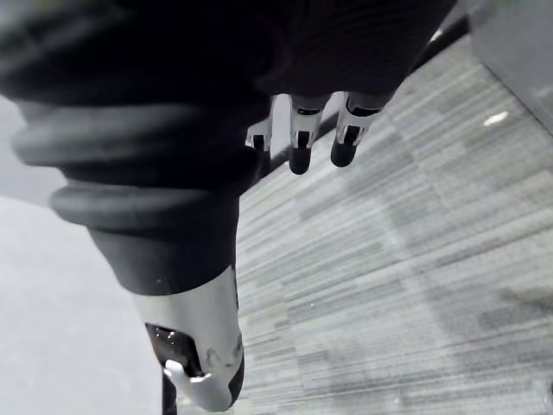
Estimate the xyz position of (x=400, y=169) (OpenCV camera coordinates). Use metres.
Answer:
(0.325, -0.121, 0.646)

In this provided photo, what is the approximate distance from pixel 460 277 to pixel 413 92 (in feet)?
1.547

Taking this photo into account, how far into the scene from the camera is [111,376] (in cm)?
82.6

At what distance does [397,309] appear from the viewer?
1.878 ft

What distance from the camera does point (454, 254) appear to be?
0.530 m

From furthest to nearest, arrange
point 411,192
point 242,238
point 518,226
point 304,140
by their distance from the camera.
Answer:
1. point 242,238
2. point 411,192
3. point 518,226
4. point 304,140

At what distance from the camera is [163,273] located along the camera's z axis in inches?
3.09

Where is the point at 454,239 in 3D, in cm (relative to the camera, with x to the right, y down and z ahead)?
(38.3, 4.2, 53.7)

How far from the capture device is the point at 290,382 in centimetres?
69.8

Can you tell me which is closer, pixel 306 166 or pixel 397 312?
pixel 306 166

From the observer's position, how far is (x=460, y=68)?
0.613m

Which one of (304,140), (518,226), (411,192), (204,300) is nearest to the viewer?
(204,300)

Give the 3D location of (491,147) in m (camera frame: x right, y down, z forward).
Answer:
(0.461, -0.148, 0.537)

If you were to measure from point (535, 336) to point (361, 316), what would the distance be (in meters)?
0.300

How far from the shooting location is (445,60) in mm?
639

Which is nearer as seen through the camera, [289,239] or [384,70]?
[384,70]

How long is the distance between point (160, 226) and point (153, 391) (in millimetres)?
1088

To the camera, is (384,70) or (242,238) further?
(242,238)

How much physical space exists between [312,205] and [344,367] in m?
0.434

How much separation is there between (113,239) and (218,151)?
39mm

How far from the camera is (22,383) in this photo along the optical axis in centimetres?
66.6

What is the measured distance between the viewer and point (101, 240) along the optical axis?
0.075 m

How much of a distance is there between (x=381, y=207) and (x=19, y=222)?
3.585ft
